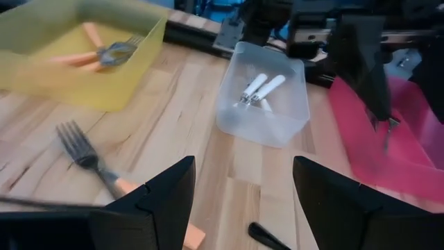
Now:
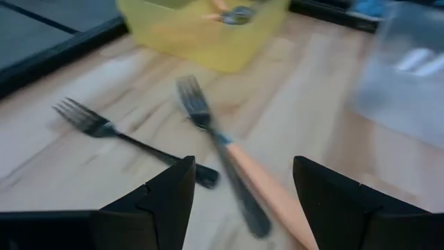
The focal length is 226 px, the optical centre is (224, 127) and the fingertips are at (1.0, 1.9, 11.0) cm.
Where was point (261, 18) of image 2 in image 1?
[139, 54]
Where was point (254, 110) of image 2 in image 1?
[138, 144]
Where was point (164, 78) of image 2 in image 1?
[39, 126]
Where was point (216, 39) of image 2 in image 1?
[95, 80]
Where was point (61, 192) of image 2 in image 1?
out of view
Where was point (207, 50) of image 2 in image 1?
[85, 93]
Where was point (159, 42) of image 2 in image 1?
[29, 87]
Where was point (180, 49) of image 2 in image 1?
[54, 94]
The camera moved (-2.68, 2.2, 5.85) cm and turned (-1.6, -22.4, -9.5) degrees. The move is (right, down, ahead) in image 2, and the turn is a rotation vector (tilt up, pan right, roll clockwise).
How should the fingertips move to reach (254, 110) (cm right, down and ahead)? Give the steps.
Same point in image 1: (138, 144)
Lens distortion: small
Without the rotation = (138, 144) rotated by (1.6, 22.4, 9.5) degrees = (229, 130)
Shift in x = 229 - 254 = -25 px
Pixels from centre = 229 - 224 = 5 px
Depth = (focal length * move right - pixels from centre * move ahead) / shift = (226 * (-2.68) - 5 * 5.85) / (-25) = (-605.68 - 29.25) / (-25) = -634.93 / (-25) = 25.4 cm
Right of the camera = (x - centre x) * depth / focal length = (254 - 224) * 25.4 / 226 = 3.4 cm
Down from the camera = (y - centre y) * depth / focal length = (110 - 127) * 25.4 / 226 = -1.9 cm
From the fingertips = (right, down, depth) - fingertips = (3.4, -1.9, 25.4) - (1.0, 1.9, 11.0) = (2.4, -3.8, 14.4) cm
If I closed now, would that point be between the fingertips? no
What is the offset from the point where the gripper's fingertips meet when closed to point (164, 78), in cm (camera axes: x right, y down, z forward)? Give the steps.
Same point in image 1: (39, 126)
Lens distortion: small
Without the rotation = (39, 126) rotated by (1.6, 22.4, 9.5) degrees = (157, 102)
Shift in y = 102 - 78 = 24 px
Pixels from centre = 102 - 127 = -25 px
Depth = (focal length * move down - pixels from centre * move ahead) / shift = (226 * 2.2 - (-25) * 5.85) / 24 = (497.2 - (-146.25)) / 24 = 643.45 / 24 = 26.8 cm
Right of the camera = (x - centre x) * depth / focal length = (164 - 224) * 26.8 / 226 = -7.1 cm
Down from the camera = (y - centre y) * depth / focal length = (78 - 127) * 26.8 / 226 = -5.8 cm
From the fingertips = (right, down, depth) - fingertips = (-7.1, -5.8, 26.8) - (1.0, 1.9, 11.0) = (-8.1, -7.7, 15.8) cm
If I closed now, would that point be between the fingertips? no
